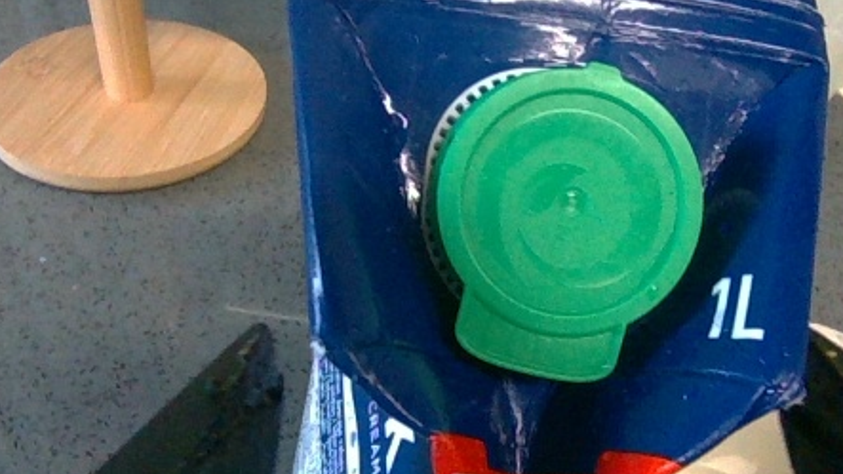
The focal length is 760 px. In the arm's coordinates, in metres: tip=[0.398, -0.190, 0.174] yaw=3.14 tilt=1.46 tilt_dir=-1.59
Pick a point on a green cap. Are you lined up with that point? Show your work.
Green cap: pixel (568, 174)
Going straight down, the gripper lands at: (514, 335)
Gap right in the picture ≈ -0.002 m
Gap up in the picture ≈ -0.006 m, ignoring height (the point only appears above the landing spot because of the viewpoint)
Picture right, in the arm's axes = (cos(yaw), sin(yaw)) = (cos(3.14), sin(3.14)) = (-1.000, 0.002)
Picture up, in the arm's axes = (-sin(yaw), cos(yaw)) = (-0.002, -1.000)
Move = gap right · picture right + gap up · picture up = -0.002 · (-1.000, 0.002) + (-0.006) · (-0.002, -1.000) = (0.002, 0.006) m
New position = tip + move = (0.398, -0.190) + (0.002, 0.006) = (0.400, -0.184) m
Distance to move = √(0.002² + 0.006²) = 0.006 m
Lined up (within 0.02 m)? 0.006 < 0.02, so yes
